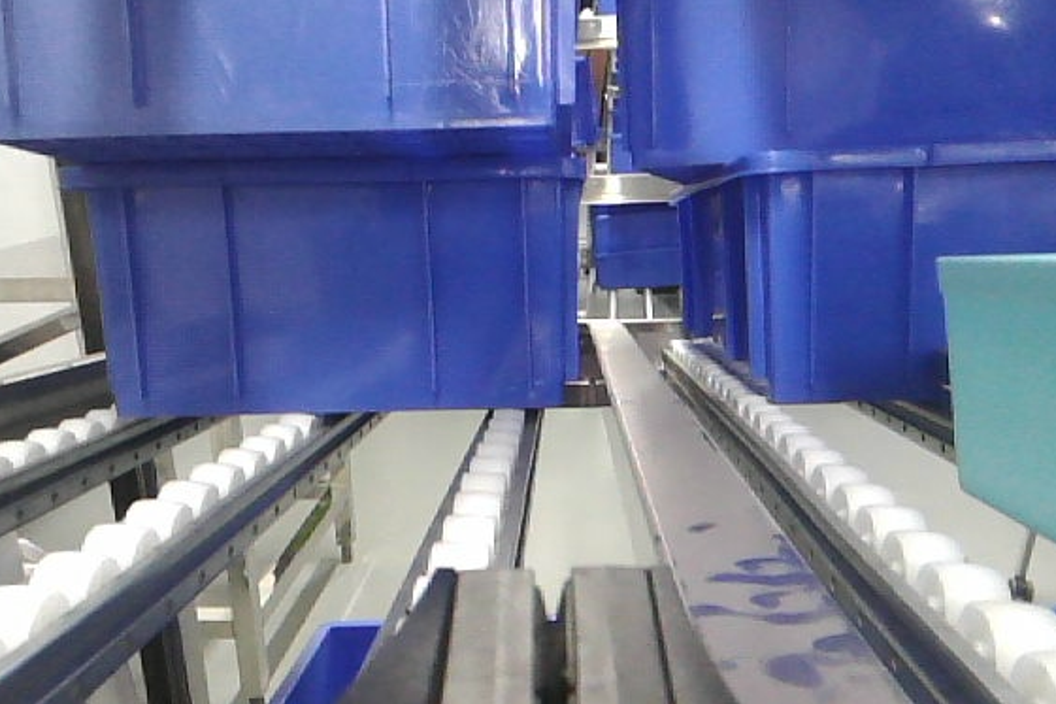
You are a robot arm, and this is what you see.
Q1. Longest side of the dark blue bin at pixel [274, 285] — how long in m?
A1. About 0.318m.

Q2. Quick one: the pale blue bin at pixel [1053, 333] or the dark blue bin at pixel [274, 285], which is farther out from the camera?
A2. The dark blue bin.

